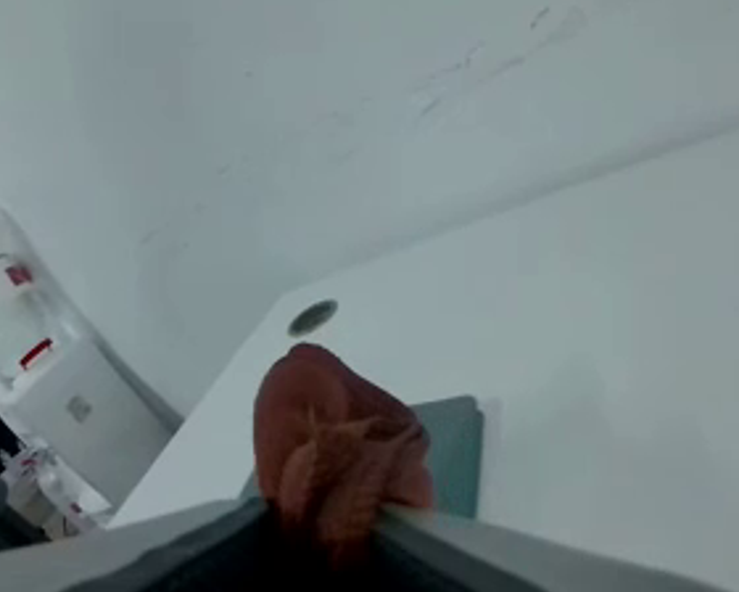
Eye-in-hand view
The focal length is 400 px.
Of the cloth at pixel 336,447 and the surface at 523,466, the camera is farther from the surface at 523,466.
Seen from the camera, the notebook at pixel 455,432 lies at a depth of 8.3 inches.
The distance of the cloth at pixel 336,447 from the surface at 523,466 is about 5.0 inches.
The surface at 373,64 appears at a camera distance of 16.9 inches.
